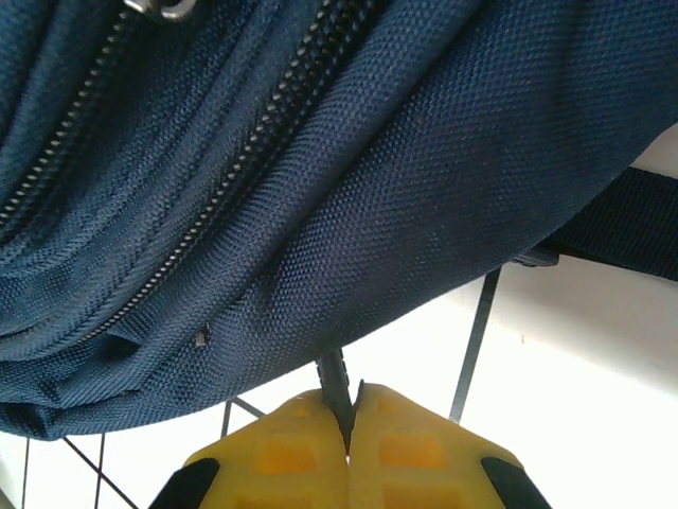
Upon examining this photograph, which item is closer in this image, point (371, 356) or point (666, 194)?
point (666, 194)

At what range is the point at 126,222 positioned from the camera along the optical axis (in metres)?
0.064

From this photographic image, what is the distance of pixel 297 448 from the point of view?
6.9 cm

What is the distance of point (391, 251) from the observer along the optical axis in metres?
0.063

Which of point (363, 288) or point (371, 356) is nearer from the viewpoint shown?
point (363, 288)

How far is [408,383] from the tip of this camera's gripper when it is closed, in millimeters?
58

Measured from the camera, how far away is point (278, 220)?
6.1 centimetres

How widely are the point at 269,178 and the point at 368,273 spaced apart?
0.020 meters

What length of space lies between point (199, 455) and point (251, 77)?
0.056 meters

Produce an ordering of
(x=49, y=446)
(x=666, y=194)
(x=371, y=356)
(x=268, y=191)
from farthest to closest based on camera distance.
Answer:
1. (x=49, y=446)
2. (x=371, y=356)
3. (x=666, y=194)
4. (x=268, y=191)

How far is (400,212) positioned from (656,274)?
8.4 centimetres

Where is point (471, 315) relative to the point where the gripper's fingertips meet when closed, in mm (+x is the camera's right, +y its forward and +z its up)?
(40, 40, 16)

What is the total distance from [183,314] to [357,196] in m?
0.034

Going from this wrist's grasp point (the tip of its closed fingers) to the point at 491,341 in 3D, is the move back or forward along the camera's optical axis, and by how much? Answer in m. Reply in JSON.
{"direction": "forward", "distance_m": 0.037}

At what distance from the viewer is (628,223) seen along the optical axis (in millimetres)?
106

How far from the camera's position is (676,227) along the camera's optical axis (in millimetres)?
100

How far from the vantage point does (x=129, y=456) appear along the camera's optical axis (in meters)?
0.243

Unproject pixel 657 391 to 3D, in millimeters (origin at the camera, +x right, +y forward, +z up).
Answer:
(83, 108, -34)

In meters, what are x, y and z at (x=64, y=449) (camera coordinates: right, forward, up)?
(-0.191, 0.288, -0.132)

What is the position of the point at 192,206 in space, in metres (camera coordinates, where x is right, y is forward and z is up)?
(-0.021, 0.061, 0.008)

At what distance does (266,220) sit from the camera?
61 mm

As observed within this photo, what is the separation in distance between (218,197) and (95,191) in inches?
0.79

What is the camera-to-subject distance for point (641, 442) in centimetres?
11.0

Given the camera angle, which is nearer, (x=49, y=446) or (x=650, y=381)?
(x=650, y=381)

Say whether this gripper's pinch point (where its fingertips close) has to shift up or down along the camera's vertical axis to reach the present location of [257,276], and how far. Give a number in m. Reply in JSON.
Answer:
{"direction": "up", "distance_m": 0.032}

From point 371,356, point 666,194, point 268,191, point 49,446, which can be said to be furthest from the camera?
point 49,446

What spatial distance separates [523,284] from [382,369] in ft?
0.187
